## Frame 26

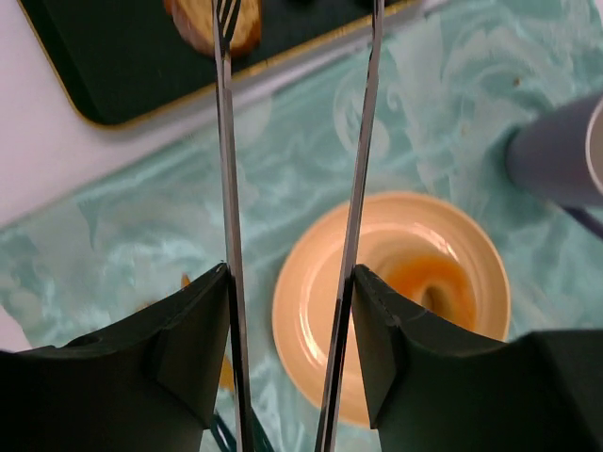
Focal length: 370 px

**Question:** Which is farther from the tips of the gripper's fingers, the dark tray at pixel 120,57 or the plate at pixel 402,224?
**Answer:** dark tray

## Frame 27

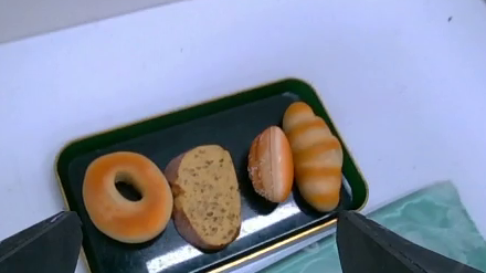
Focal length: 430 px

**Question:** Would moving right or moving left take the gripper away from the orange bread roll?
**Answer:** left

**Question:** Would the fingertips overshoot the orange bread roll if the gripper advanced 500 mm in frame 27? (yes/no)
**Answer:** Yes

